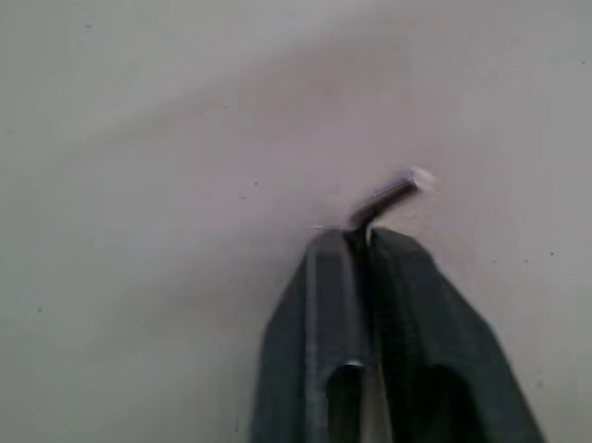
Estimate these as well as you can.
Between the loose hex key at column 391, row 196 and the spot at column 378, row 361, the one that lies farther from the camera is the loose hex key at column 391, row 196.
The camera is separated from the spot at column 285, row 320 by seven centimetres.
The camera sees the spot at column 333, row 110 at a depth of eleven centimetres.
The image puts the spot at column 361, row 116 at a depth of eleven centimetres.
